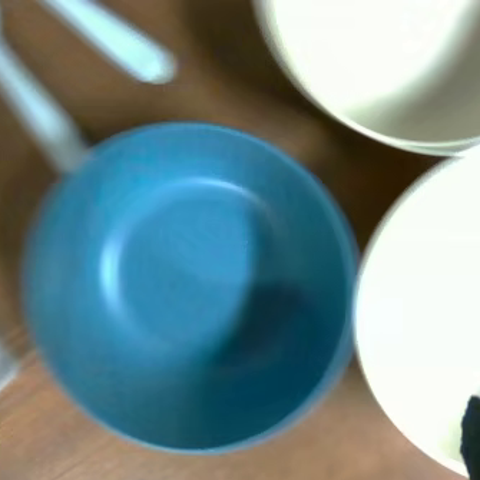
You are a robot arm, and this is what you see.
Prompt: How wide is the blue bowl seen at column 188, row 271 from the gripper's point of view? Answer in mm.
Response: 174 millimetres wide.

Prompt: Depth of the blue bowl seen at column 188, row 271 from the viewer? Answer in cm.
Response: About 29.5 centimetres from the camera.

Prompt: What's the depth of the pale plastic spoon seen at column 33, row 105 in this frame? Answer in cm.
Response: Approximately 29.4 centimetres.

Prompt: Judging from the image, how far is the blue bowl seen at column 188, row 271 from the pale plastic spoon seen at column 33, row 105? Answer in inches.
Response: 5.7 inches or so.

